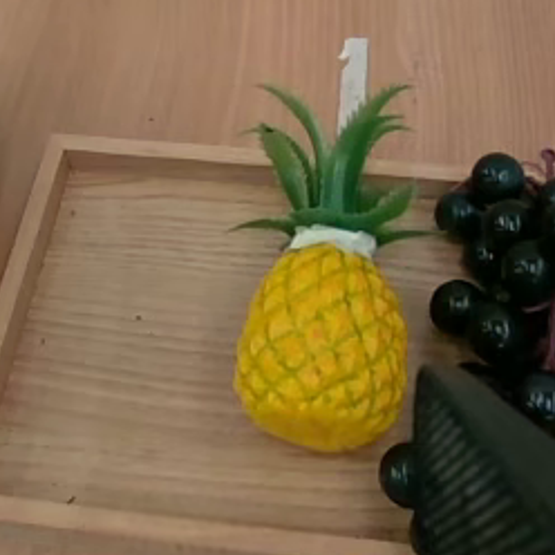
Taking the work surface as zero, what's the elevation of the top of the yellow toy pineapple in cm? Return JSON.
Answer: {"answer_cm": 6.7}
